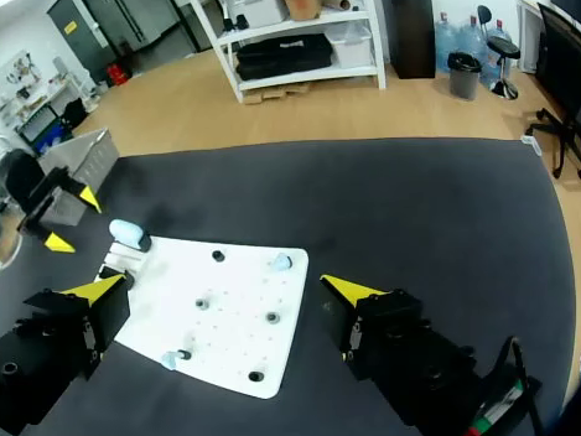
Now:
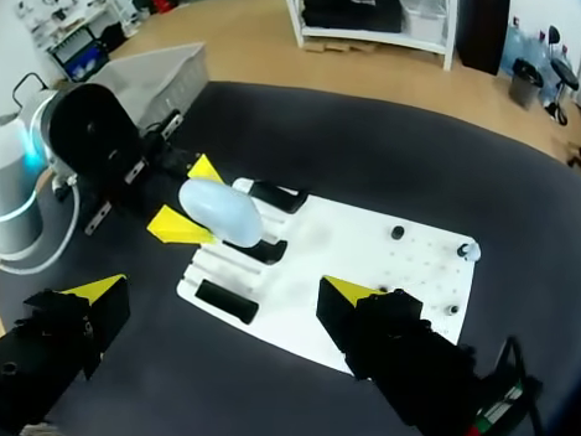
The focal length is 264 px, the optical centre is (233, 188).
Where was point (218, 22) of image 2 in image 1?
[168, 90]
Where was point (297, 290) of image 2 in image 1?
[148, 308]
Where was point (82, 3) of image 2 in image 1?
[44, 80]
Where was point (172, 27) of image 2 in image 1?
[128, 98]
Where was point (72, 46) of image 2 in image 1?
[37, 125]
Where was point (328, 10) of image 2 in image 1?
[260, 61]
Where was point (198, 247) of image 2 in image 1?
hidden
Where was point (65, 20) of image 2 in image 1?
[29, 98]
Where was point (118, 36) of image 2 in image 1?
[79, 112]
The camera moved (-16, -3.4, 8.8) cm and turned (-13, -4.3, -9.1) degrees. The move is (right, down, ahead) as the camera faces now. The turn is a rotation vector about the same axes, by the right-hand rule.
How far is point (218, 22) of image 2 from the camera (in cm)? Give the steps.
Match in image 1: (168, 90)
Lens distortion: too large to triangulate
Depth by eye ~ 254.6 cm
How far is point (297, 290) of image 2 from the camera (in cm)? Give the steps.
Match in image 1: (148, 308)
Lens distortion: too large to triangulate
Depth by eye ~ 23.1 cm
